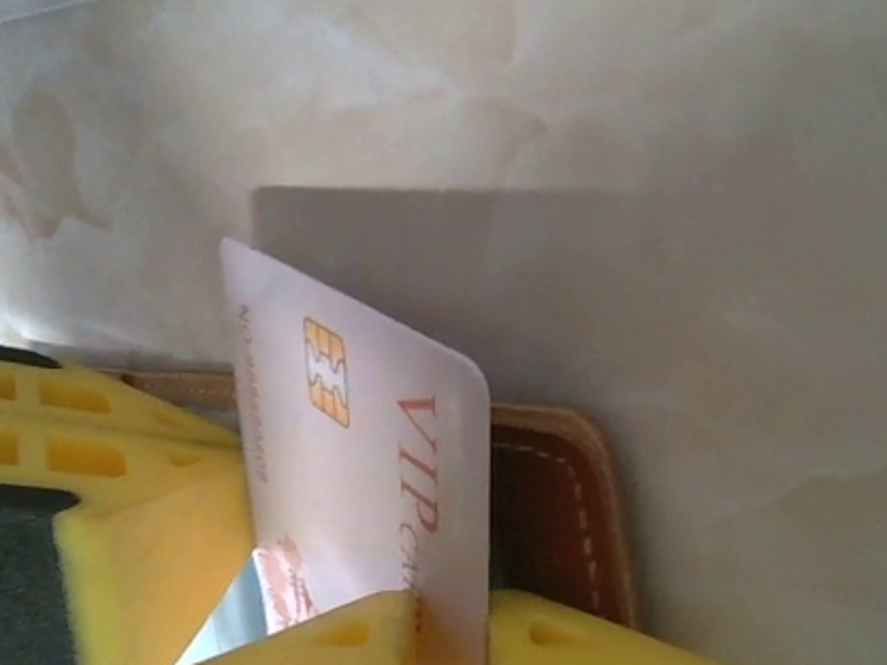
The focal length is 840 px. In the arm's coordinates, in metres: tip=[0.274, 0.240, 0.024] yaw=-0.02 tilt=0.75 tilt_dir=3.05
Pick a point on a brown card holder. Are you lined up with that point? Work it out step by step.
Brown card holder: pixel (561, 548)
Where the gripper would land if lowered straight down: (451, 630)
Gap right in the image ~ 0.008 m
Gap up in the image ~ 0.010 m
Image right, in the arm's axes = (cos(yaw), sin(yaw)) = (cos(-0.02), sin(-0.02)) = (1.000, -0.020)
Image up, in the arm's axes = (-sin(yaw), cos(yaw)) = (0.020, 1.000)
Move = gap right * image right + gap up * image up = 0.008 * (1.000, -0.020) + 0.010 * (0.020, 1.000) = (0.008, 0.010) m
Goal = tip + move = (0.274, 0.240) + (0.008, 0.010) = (0.282, 0.250) m
Distance to move = sqrt(0.008**2 + 0.010**2) = 0.013 m
Lined up (within 0.02 m)? 0.013 < 0.02, so yes
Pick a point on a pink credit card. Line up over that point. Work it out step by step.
Pink credit card: pixel (363, 416)
Where the gripper would land if lowered straight down: (451, 630)
Gap right in the image ~ -0.011 m
Gap up in the image ~ 0.024 m
Image right, in the arm's axes = (cos(yaw), sin(yaw)) = (cos(-0.02), sin(-0.02)) = (1.000, -0.020)
Image up, in the arm's axes = (-sin(yaw), cos(yaw)) = (0.020, 1.000)
Move = gap right * image right + gap up * image up = -0.011 * (1.000, -0.020) + 0.024 * (0.020, 1.000) = (-0.011, 0.024) m
Goal = tip + move = (0.274, 0.240) + (-0.011, 0.024) = (0.263, 0.264) m
Distance to move = sqrt((-0.011)**2 + 0.024**2) = 0.026 m
Lined up before moving (within 0.02 m)? 0.026 >= 0.02, so no
